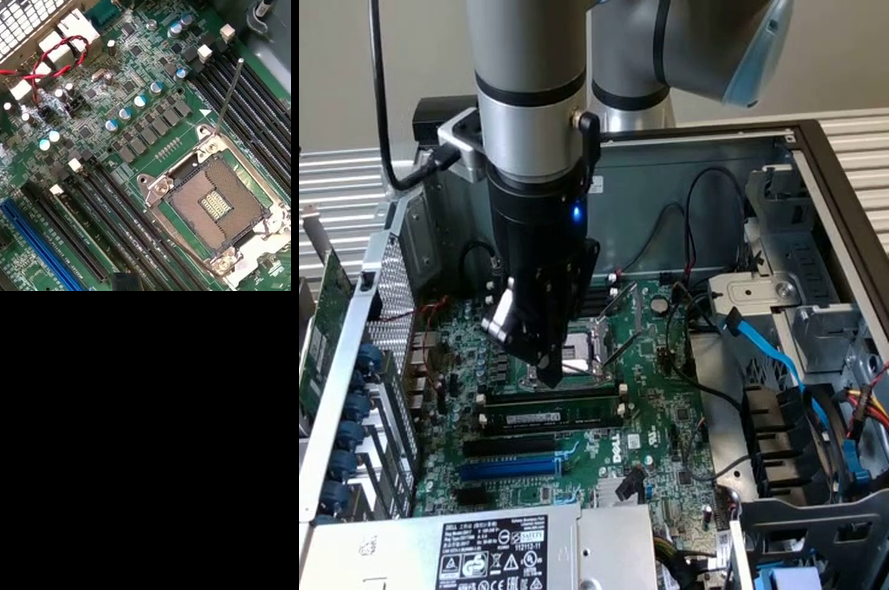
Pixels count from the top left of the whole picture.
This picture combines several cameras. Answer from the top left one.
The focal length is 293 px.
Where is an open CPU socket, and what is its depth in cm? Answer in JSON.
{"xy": [215, 203], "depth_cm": 21.2}
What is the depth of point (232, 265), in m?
0.207
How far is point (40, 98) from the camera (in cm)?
21.7
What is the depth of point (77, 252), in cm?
20.7
